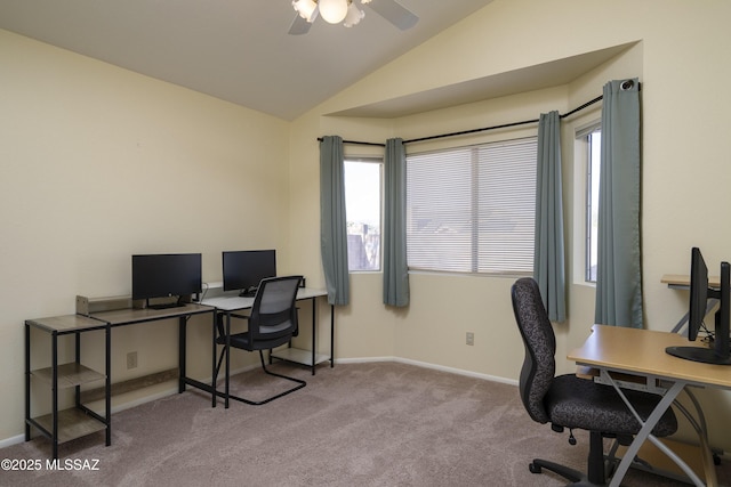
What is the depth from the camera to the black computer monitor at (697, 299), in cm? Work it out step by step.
Edge pixels: (698, 247), (694, 340)
Real size across the line of sight ≈ 38.9 cm
Apparent size = √((698 − 694)² + (340 − 247)²) = 93 px
Focal length ≈ 400 px
Distance = focal length × real size ÷ apparent size = 400 × 38.9 ÷ 93 = 167.3 cm
